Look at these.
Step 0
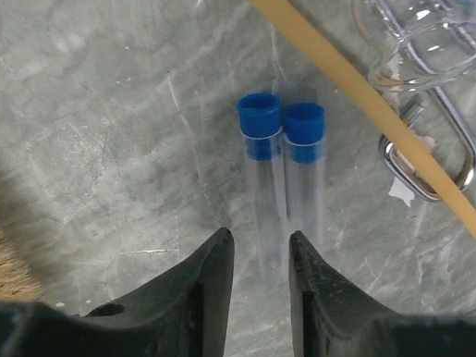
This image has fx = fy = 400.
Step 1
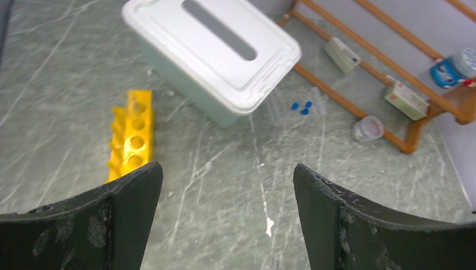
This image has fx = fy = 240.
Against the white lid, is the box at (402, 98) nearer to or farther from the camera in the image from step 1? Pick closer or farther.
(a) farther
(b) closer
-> (a)
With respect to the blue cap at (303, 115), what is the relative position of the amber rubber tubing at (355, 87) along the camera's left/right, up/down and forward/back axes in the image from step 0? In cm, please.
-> 1.6 centimetres to the right, 0.8 centimetres up, 0.1 centimetres back.
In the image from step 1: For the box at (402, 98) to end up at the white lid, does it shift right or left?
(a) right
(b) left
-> (b)
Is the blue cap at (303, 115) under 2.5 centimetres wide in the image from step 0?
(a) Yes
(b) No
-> (a)
